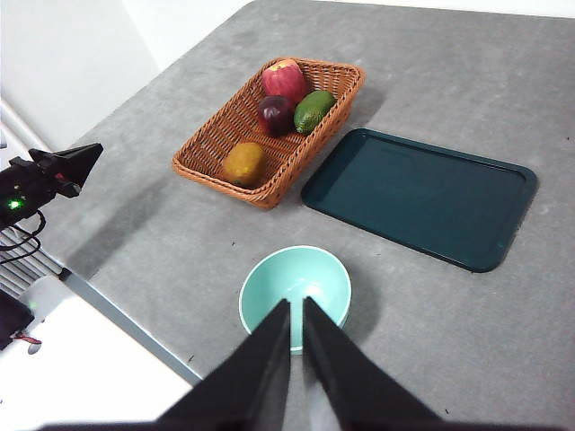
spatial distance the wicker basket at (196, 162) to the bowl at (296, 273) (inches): 10.2
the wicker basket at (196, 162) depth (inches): 24.3
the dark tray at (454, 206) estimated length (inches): 10.5
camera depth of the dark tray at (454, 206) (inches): 19.5
